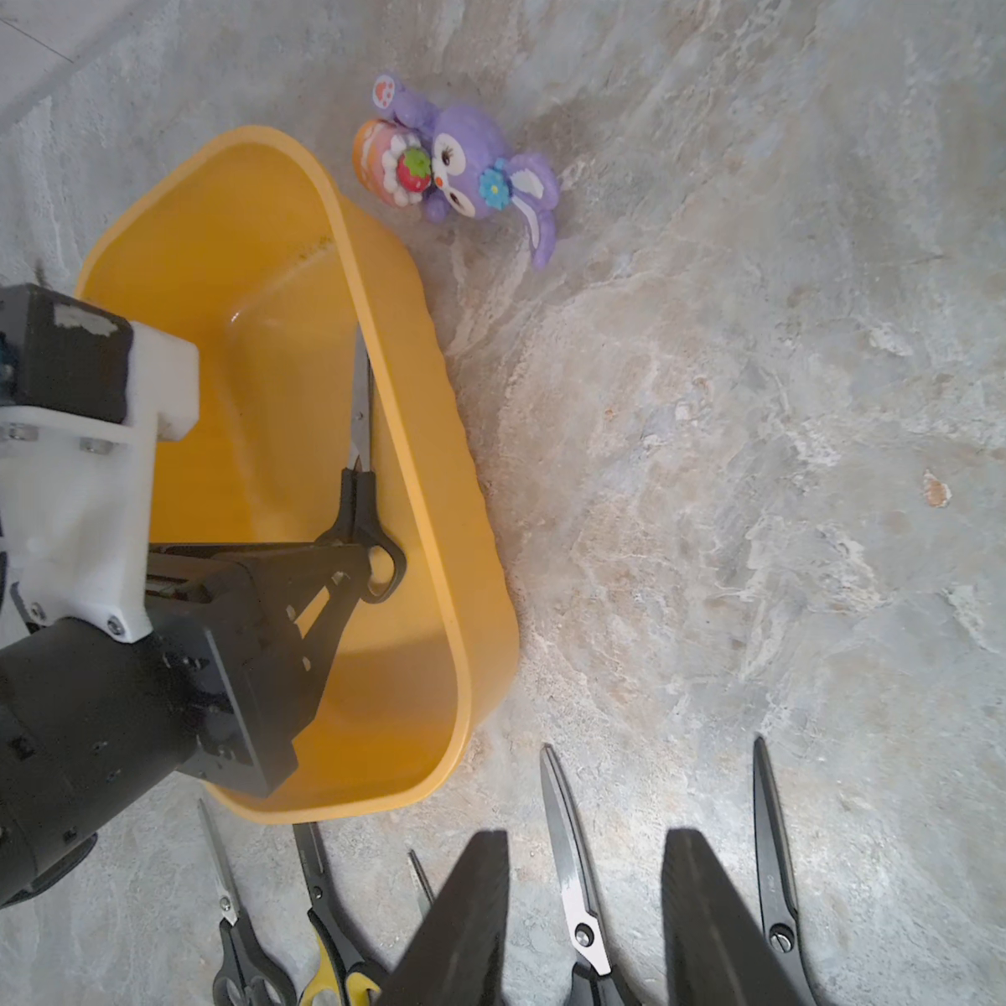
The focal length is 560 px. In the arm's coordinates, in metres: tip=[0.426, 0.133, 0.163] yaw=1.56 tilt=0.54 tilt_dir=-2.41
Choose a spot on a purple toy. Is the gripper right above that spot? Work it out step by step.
Purple toy: pixel (488, 179)
Where the gripper would land: (723, 634)
Offset right in the image ≈ -0.088 m
Offset up in the image ≈ 0.167 m
Image right, in the arm's axes = (cos(yaw), sin(yaw)) = (cos(1.56), sin(1.56)) = (0.011, 1.000)
Image up, in the arm's axes = (-sin(yaw), cos(yaw)) = (-1.000, 0.011)
Move = offset right × image right + offset up × image up = -0.088 × (0.011, 1.000) + 0.167 × (-1.000, 0.011) = (-0.168, -0.086) m
Target = tip + move = (0.426, 0.133) + (-0.168, -0.086) = (0.258, 0.047) m
Distance to move = √((-0.168)² + (-0.086)²) = 0.189 m
Lined up (within 0.02 m)? 0.189 ≥ 0.02, so no
